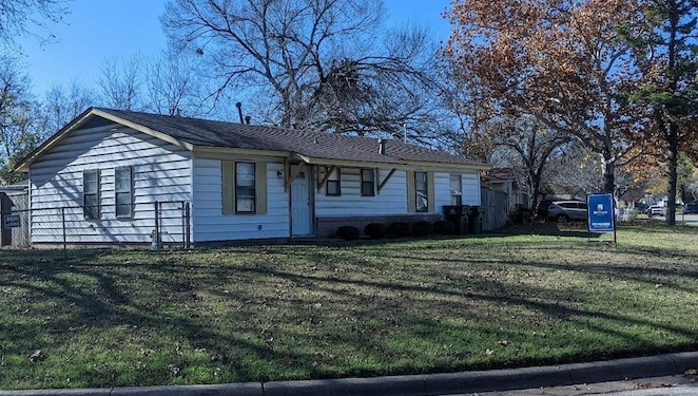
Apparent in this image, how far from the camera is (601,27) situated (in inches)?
1307

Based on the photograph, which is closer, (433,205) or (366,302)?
(366,302)

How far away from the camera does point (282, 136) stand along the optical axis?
2278cm

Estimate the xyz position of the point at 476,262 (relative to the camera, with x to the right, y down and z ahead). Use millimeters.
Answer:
(2303, 1176, 13638)

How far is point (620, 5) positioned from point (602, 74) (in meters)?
2.96

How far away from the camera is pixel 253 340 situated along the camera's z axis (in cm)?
801

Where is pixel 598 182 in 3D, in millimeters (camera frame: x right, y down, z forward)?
(17098, -1096, 52215)

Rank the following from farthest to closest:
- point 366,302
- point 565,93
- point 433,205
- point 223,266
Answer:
point 565,93, point 433,205, point 223,266, point 366,302

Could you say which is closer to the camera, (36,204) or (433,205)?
(36,204)

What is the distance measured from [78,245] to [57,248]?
2.42 ft

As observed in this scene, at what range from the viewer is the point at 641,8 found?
108ft

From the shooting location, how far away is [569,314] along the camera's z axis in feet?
31.2

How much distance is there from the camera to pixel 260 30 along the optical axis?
38685 mm

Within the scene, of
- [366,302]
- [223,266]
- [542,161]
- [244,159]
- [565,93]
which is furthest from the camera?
[542,161]

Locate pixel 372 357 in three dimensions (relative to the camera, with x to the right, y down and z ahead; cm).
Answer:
(24, 164, 758)

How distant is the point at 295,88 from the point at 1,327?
101 ft

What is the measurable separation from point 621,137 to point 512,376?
3021 cm

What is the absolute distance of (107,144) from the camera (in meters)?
19.5

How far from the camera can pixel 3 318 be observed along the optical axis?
890 centimetres

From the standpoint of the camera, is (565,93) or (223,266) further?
(565,93)

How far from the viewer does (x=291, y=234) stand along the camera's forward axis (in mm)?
20022

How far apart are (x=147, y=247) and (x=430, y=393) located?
39.9 feet

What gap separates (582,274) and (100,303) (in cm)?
760
